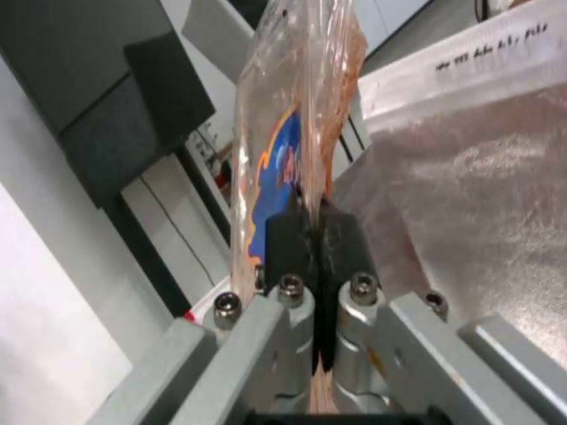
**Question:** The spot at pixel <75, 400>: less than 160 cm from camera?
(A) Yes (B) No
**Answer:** A

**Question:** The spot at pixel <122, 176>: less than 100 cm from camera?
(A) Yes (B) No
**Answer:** A

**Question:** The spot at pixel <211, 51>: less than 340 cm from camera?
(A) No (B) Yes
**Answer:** B

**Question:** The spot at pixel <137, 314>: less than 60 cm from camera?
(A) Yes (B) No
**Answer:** B

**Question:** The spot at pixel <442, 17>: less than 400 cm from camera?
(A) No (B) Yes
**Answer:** B

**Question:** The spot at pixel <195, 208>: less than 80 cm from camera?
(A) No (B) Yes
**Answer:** A

